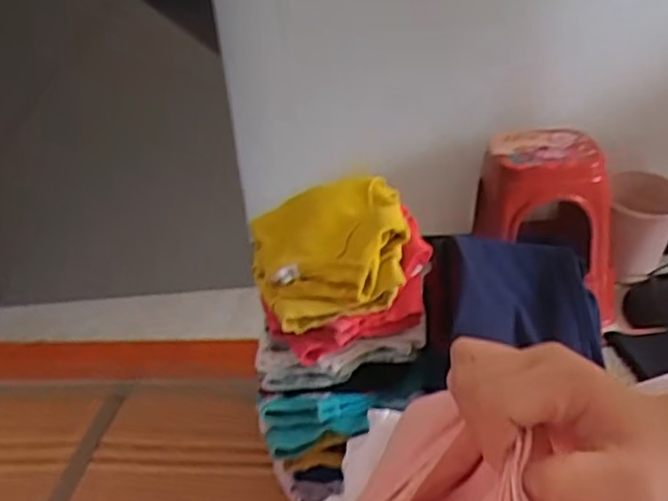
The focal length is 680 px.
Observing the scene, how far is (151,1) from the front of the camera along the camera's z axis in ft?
6.62

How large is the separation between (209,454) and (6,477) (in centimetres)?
27.0

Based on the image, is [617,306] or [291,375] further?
[617,306]

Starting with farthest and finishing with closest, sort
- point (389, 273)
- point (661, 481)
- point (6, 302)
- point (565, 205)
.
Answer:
point (6, 302), point (565, 205), point (389, 273), point (661, 481)

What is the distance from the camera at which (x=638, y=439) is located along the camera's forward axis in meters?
0.27

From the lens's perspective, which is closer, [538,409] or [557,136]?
[538,409]

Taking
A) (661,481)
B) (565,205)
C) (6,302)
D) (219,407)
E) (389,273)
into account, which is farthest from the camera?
(6,302)

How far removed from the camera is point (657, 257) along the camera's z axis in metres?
2.00

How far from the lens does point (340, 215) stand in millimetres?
809

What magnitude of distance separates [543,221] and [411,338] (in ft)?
3.83

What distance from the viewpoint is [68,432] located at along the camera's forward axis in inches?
37.64

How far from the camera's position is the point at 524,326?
74.6 centimetres

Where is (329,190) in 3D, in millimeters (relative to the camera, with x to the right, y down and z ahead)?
(-6, -79, 902)

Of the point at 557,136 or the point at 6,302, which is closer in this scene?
the point at 557,136

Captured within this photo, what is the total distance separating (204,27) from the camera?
213.7cm

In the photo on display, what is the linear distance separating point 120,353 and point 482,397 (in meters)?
0.99

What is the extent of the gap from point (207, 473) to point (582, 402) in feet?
2.32

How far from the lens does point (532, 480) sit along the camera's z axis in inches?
10.62

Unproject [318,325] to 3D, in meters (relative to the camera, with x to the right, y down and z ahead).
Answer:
(-0.017, 0.081, 0.737)

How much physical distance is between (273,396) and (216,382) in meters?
0.29

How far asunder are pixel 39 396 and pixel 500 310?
2.332 ft

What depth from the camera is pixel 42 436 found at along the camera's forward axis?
0.96 meters

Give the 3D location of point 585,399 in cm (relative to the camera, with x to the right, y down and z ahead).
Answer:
(10.0, 5.9, 27.2)
